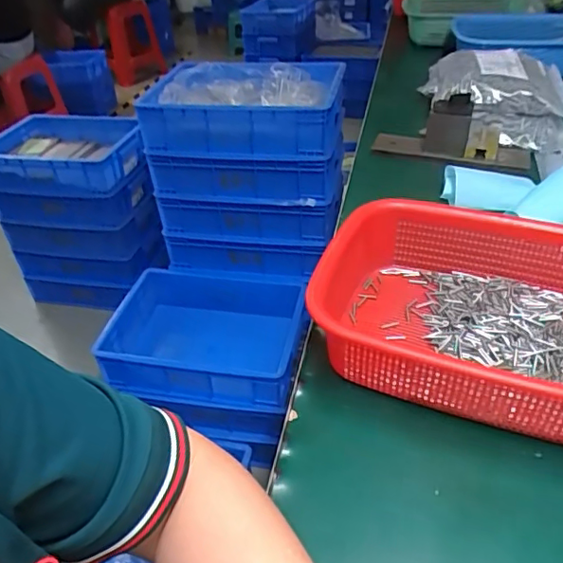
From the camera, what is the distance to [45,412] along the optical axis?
10.15 inches

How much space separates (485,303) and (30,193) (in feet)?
4.427

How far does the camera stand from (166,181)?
1.191 m

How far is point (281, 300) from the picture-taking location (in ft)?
4.300

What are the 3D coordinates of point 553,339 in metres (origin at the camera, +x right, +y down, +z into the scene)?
(0.228, 0.049, 0.453)

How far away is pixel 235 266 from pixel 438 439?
0.940m

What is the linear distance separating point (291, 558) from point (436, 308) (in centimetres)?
28.0

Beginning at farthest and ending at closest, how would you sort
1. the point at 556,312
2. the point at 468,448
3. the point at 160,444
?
the point at 556,312, the point at 468,448, the point at 160,444

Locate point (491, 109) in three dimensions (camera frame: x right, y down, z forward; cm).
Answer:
(30.6, -25.1, 78.6)

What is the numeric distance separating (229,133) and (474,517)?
90.6cm

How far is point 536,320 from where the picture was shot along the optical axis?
466mm

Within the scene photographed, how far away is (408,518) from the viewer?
352mm

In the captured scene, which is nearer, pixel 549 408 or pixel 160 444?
pixel 160 444

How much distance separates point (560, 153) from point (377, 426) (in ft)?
1.753

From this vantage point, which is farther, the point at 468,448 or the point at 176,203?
the point at 176,203

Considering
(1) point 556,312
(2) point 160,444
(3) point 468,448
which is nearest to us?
(2) point 160,444

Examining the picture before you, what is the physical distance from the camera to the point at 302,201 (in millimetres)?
1155

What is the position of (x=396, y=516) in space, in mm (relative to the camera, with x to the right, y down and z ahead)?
(76, 154, 355)

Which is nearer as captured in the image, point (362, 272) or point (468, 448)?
point (468, 448)

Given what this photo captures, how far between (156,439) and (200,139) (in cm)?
89.8

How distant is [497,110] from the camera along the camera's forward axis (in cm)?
78.3

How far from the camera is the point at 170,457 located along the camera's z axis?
0.302 metres

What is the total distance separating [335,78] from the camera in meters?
1.171
